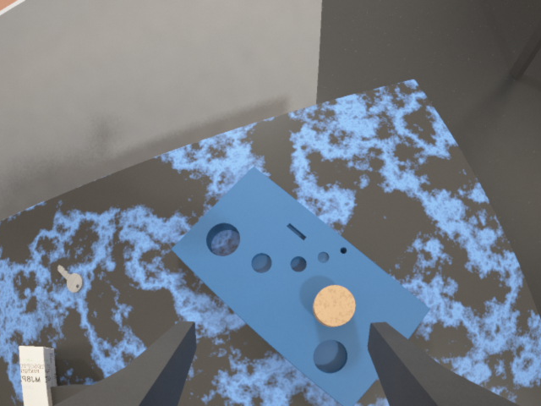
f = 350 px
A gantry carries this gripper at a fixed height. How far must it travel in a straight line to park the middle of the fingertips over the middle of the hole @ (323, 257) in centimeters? approx. 7.8 centimetres
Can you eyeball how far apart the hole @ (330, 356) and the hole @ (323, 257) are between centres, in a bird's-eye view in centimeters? approx. 8.9 centimetres
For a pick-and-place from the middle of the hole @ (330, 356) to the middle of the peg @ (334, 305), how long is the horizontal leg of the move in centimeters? approx. 4.3 centimetres
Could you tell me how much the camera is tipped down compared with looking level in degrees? approx. 67°
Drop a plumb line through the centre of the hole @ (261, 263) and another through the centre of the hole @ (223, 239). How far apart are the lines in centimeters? approx. 4.3 centimetres
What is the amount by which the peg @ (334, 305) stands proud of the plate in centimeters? approx. 2.0 centimetres
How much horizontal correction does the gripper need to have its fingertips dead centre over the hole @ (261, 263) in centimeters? approx. 7.1 centimetres
